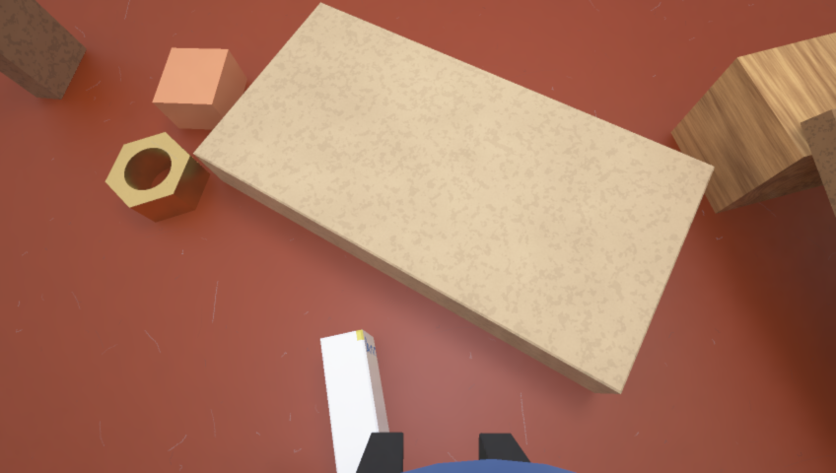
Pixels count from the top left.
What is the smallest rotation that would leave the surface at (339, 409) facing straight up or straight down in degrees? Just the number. 0
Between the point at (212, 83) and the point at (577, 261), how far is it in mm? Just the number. 208
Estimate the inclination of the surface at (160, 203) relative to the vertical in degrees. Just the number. 2
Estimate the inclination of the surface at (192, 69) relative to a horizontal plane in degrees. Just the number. 0
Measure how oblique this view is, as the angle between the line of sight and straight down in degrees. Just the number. 20
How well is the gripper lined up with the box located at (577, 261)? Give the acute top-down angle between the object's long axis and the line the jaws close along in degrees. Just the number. 30
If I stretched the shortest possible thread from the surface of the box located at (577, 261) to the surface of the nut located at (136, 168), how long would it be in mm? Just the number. 9
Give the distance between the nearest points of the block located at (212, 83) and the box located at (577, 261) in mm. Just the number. 17
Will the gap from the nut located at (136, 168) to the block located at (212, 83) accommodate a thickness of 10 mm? Yep.
